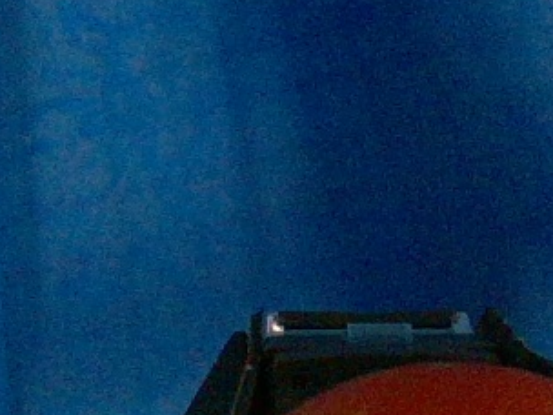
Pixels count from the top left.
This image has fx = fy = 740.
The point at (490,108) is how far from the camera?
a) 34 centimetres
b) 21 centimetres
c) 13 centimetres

a

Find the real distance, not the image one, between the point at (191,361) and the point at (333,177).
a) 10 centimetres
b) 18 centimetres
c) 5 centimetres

a

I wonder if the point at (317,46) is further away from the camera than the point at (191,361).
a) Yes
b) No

a

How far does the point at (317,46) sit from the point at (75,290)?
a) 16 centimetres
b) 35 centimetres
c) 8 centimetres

a

